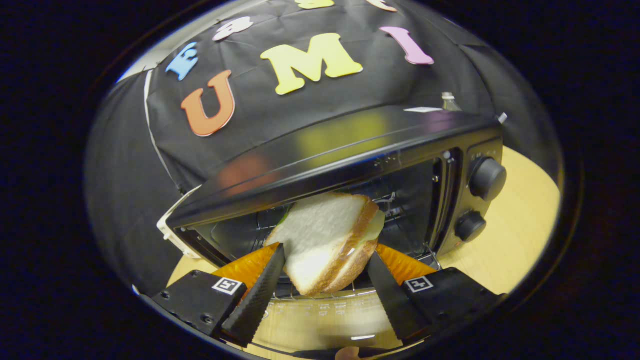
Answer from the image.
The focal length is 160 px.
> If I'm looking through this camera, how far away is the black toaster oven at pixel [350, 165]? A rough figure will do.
approximately 8 centimetres
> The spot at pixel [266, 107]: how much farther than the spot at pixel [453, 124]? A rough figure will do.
approximately 43 centimetres
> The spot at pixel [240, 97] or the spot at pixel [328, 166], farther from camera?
the spot at pixel [240, 97]
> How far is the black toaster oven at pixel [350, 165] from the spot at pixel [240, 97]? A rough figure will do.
approximately 66 centimetres
